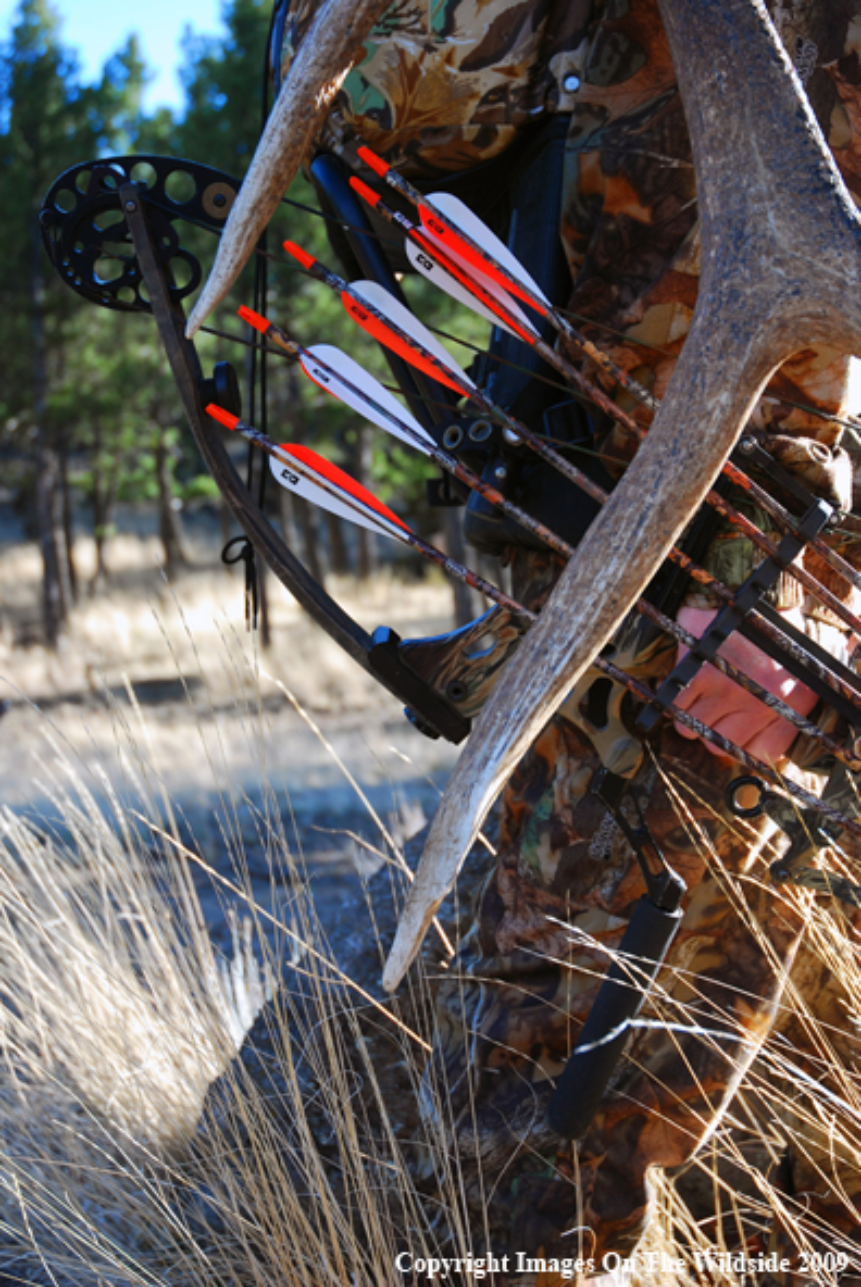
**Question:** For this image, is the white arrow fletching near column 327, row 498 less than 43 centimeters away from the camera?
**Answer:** nope

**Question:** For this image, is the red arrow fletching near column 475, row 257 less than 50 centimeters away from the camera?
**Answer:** nope

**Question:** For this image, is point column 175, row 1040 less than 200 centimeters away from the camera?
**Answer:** yep

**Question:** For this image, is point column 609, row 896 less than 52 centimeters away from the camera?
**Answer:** nope

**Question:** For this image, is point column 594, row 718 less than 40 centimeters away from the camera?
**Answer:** nope

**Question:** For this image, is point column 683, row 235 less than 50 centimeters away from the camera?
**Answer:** nope

